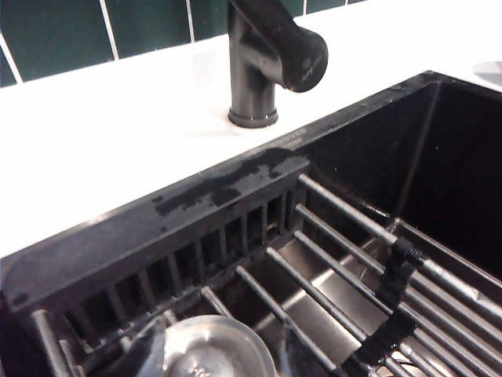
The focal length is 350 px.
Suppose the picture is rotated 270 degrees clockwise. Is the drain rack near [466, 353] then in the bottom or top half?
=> top
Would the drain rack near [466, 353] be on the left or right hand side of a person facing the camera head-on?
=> left
